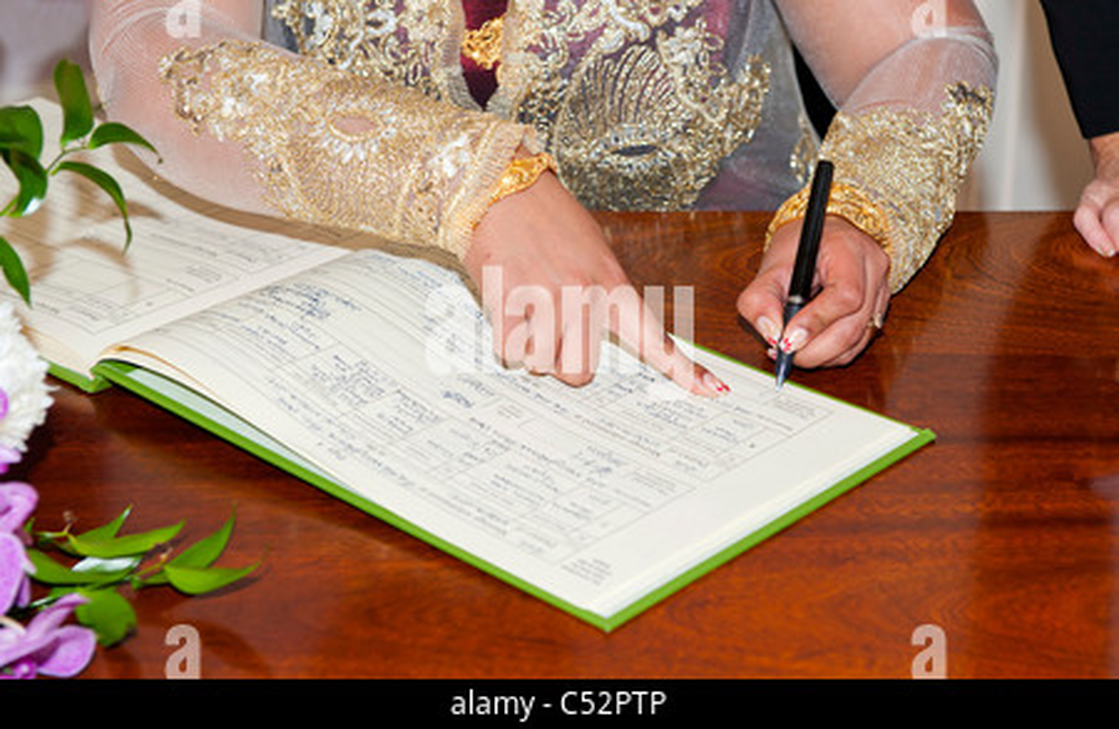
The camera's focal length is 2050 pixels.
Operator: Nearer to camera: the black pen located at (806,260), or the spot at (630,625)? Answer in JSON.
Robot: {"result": "spot at (630,625)"}
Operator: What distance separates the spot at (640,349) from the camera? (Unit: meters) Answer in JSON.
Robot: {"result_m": 1.067}
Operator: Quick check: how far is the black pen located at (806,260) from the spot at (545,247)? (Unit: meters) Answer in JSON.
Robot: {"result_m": 0.141}
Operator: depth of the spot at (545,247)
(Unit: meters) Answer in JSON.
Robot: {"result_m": 1.090}
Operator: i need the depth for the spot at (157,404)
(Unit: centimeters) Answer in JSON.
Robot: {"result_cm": 106.0}
